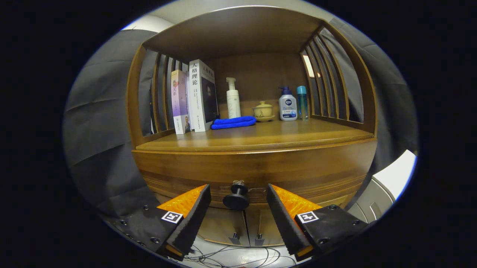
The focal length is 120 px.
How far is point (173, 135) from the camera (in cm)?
33.5
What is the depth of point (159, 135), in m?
0.32
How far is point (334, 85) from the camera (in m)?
0.23
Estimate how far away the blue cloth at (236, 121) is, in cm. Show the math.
Actual size ≈ 13.5 cm
Opposite edges: (212, 124), (256, 120)
Size in pixels = √((256 − 212)² + (124 − 120)²) = 44 px
Distance from the camera = focal length × actual size / size in pixels = 120 × 13.5 / 44 = 36.8 cm
